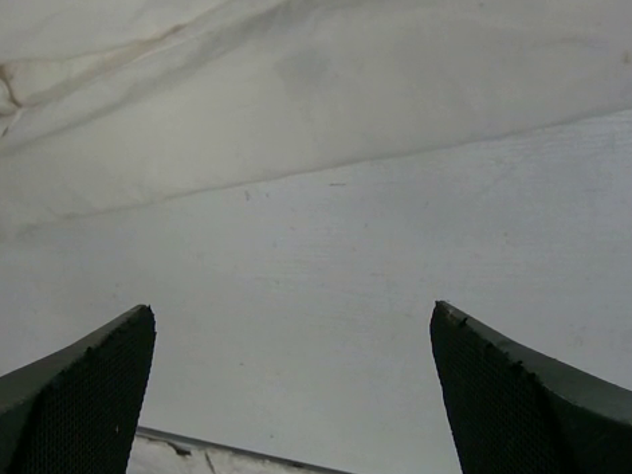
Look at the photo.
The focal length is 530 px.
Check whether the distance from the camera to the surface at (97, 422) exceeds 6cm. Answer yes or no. Yes.
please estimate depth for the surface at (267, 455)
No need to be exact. About 49cm.
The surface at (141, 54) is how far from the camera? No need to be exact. About 29cm.
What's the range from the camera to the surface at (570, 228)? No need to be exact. About 27cm.
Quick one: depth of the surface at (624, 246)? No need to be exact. About 27cm.
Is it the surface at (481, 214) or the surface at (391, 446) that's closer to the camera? The surface at (481, 214).
